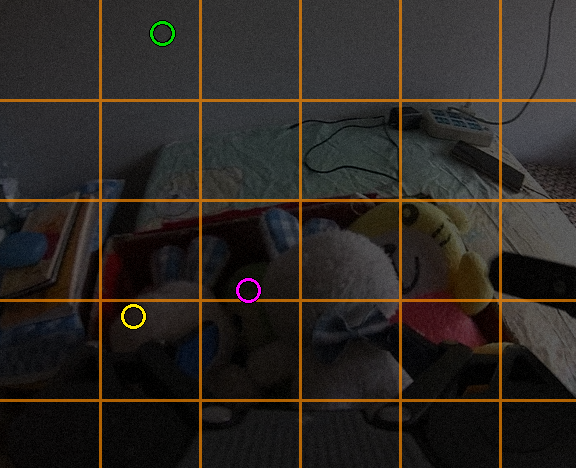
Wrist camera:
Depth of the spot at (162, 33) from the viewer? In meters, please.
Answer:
0.432 metres.
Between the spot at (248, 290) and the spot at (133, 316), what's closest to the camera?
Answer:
The spot at (133, 316).
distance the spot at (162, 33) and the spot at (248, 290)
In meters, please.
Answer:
0.505 metres.
